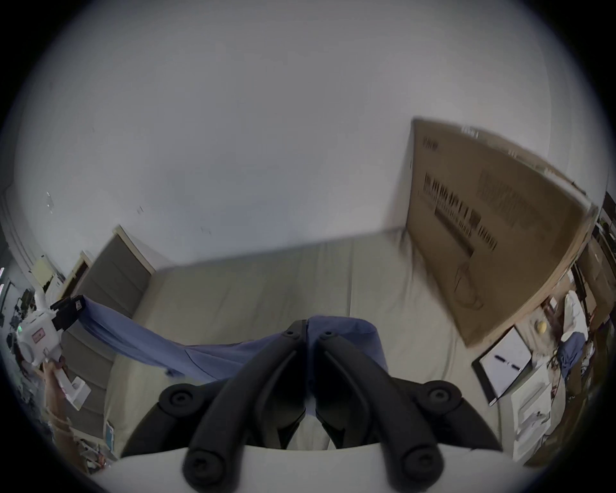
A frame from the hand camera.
> Depth reading at the spot at (x=246, y=269), in mm? Answer in a sentence.
The depth at the spot at (x=246, y=269) is 761 millimetres.
> Of the two, the spot at (x=444, y=196) and the spot at (x=437, y=232), which is closest to the camera? Answer in a sentence.
Comparing the spot at (x=444, y=196) with the spot at (x=437, y=232), the nearer to the camera is the spot at (x=444, y=196).
> checking depth order, the spot at (x=340, y=105) or the spot at (x=229, y=236) nearer the camera? Answer in a sentence.
Of the spot at (x=340, y=105) and the spot at (x=229, y=236), the one in front from the camera's view is the spot at (x=340, y=105).
> How far is the spot at (x=376, y=102) from me, looking through this camera, in mm? Answer in a sentence.
The camera is separated from the spot at (x=376, y=102) by 451 millimetres.
> How far off is the spot at (x=396, y=291) from whoever took this picture, in mm? Answer in a sentence.
The picture puts the spot at (x=396, y=291) at a depth of 551 millimetres.
> Distance, the spot at (x=340, y=105) to the spot at (x=229, y=236), in mm? Answer in a sentence.
The straight-line distance between the spot at (x=340, y=105) and the spot at (x=229, y=236) is 694 millimetres.
